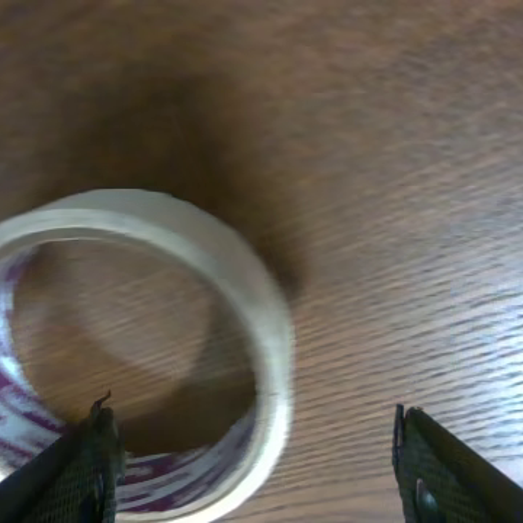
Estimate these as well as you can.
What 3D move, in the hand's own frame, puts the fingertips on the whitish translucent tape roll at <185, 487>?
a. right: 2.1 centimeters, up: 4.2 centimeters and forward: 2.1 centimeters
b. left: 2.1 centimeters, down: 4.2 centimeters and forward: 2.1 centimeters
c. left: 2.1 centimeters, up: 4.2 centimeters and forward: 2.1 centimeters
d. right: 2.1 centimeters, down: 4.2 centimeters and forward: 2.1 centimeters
b
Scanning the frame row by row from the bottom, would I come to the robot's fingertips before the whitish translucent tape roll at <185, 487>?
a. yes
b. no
b
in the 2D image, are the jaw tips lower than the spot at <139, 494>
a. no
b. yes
a
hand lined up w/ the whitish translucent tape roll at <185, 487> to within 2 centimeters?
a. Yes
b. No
b
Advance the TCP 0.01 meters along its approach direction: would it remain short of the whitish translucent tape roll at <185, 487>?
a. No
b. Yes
b
